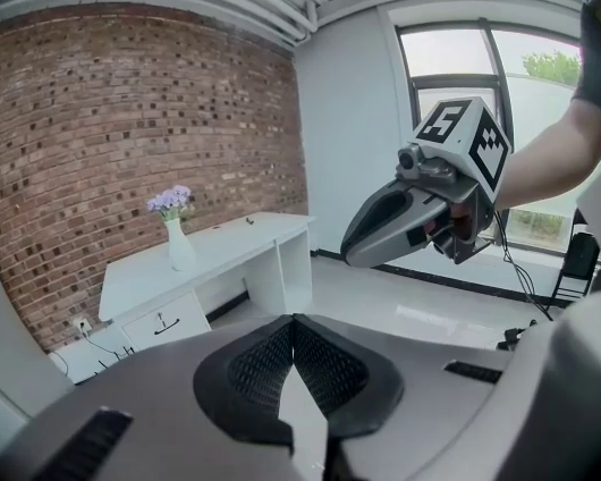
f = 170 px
- The spot at (394, 266): more than 100 cm from the lens or not?
= Yes
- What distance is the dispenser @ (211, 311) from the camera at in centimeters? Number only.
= No dispenser visible
- So how far is the spot at (228, 94) from the spot at (411, 165) in centimeters? Number only.
= 157.4
- How far into the scene is the desk @ (236, 250), counting from the camera in centimeters? Number only.
= 79.0
